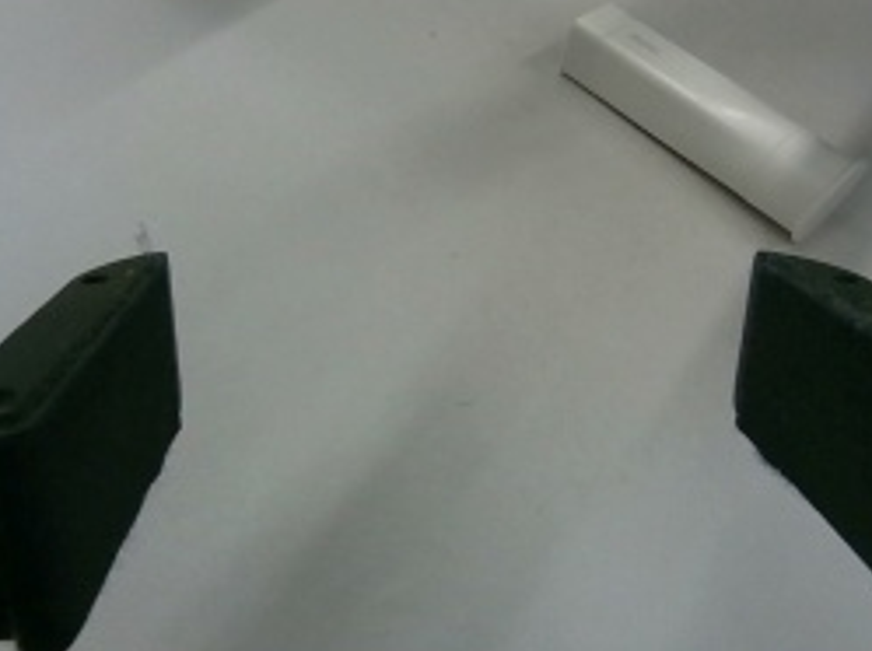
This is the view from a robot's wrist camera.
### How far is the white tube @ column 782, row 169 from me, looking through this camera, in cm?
19.9

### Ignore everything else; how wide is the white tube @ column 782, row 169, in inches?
1.0

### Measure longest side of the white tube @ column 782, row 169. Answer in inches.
3.4

